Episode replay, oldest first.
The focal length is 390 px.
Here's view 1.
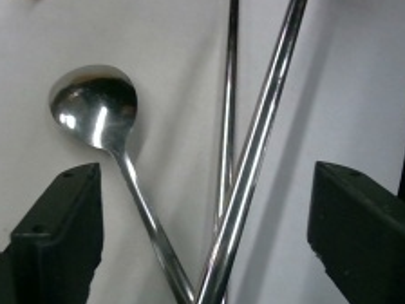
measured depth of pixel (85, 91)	16.8 centimetres
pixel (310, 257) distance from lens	15.4 centimetres
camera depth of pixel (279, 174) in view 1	16.7 centimetres
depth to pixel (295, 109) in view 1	18.0 centimetres
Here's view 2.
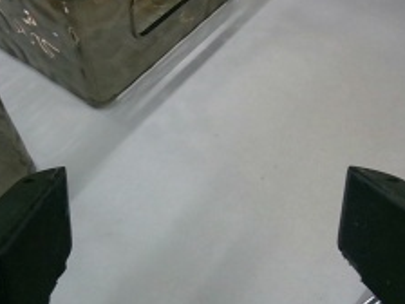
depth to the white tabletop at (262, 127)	23.2 centimetres
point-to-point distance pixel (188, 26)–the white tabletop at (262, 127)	9.1 centimetres
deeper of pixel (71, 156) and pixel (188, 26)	Pixel (188, 26)
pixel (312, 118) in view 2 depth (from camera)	23.7 centimetres
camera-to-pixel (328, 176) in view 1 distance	9.6 centimetres
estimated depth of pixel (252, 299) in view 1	14.5 centimetres
